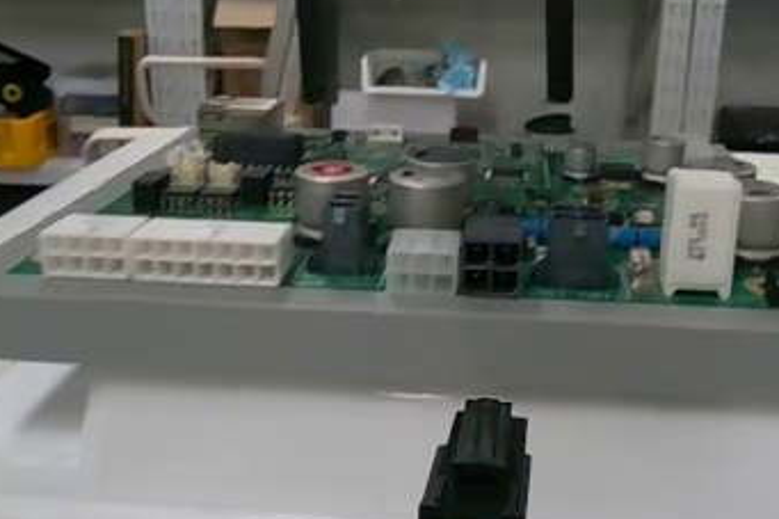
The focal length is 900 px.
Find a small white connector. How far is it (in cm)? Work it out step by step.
Position in the image: (410, 261)
Opposite edges: (387, 261), (458, 261)
Size in the image = 458 - 387 = 71 px
Real size ≈ 1.5 cm
Distance from the camera = focal length * real size / size in the image = 900 * 1.5 / 71 = 19.0 cm
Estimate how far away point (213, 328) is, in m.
0.18
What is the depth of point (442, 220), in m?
0.21
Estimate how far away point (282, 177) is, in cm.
26.5
